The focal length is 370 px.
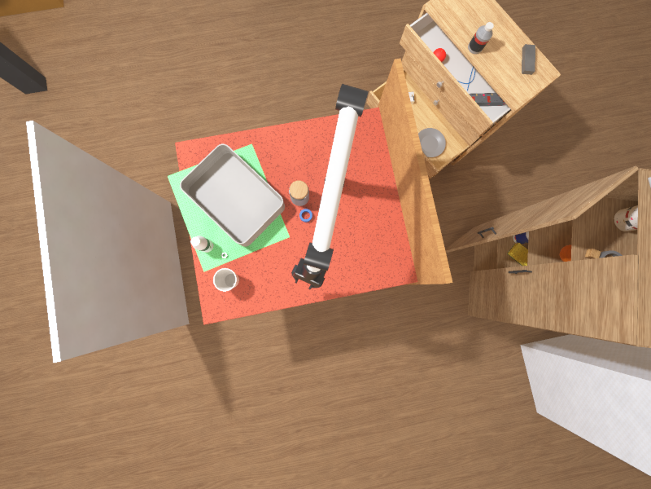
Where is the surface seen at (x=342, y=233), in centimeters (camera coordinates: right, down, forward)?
(6.6, -4.2, 140.1)

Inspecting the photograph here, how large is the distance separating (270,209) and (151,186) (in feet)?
3.850

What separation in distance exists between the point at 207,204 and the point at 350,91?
0.778m

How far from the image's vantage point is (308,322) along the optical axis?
2141mm

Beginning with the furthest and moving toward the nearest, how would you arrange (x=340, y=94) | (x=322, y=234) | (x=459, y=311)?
1. (x=459, y=311)
2. (x=322, y=234)
3. (x=340, y=94)

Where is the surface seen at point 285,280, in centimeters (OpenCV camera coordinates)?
(-14.9, 13.4, 137.3)

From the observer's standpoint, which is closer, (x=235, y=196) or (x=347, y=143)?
(x=347, y=143)

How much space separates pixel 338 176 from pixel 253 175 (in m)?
0.635

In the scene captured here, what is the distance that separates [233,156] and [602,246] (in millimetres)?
1422

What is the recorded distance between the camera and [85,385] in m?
2.063

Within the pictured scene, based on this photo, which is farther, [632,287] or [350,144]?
[632,287]

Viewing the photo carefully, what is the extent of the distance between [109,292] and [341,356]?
1258 millimetres

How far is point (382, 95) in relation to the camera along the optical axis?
4.528 feet

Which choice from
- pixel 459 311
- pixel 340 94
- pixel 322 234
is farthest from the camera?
pixel 459 311

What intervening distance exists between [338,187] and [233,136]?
0.736 metres

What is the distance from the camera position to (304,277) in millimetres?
1041

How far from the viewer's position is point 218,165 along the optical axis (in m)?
1.412

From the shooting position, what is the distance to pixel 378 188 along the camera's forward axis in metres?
1.425

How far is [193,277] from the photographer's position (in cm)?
215.0

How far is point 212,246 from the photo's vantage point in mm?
1371

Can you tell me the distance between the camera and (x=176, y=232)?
2177 mm

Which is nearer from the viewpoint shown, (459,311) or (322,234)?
(322,234)

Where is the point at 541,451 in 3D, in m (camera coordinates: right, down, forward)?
(1.223, 1.173, 2.099)
